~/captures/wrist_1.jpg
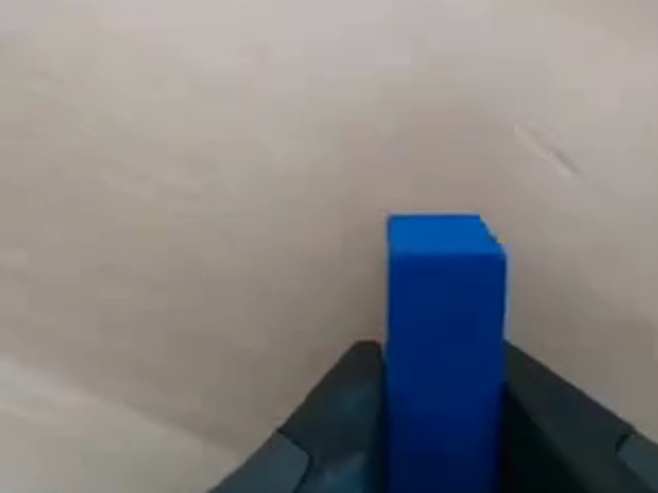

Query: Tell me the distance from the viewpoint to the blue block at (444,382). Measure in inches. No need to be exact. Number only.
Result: 3
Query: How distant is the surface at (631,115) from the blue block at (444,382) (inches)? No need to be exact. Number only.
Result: 2
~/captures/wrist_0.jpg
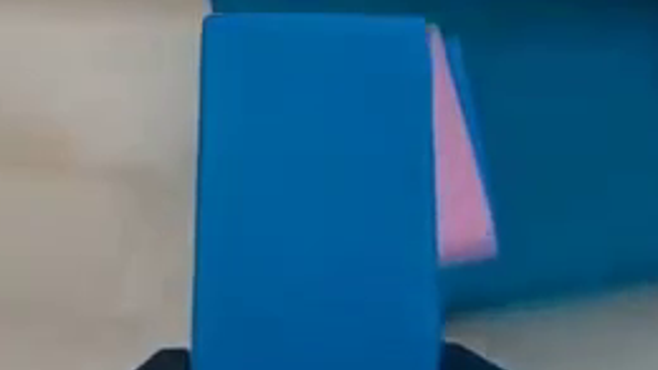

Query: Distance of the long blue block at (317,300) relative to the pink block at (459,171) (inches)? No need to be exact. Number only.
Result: 6
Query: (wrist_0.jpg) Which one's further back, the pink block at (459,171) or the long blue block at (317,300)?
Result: pink block
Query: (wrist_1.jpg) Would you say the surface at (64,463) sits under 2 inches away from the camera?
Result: Nope
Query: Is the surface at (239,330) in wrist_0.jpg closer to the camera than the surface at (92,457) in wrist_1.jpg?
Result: Yep
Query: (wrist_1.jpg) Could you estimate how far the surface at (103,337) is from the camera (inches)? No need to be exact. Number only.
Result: 5
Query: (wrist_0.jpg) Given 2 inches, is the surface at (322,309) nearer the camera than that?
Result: Nope
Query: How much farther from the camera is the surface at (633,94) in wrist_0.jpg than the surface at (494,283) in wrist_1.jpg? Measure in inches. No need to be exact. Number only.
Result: 8
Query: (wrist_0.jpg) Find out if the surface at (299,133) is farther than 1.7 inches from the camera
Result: Yep
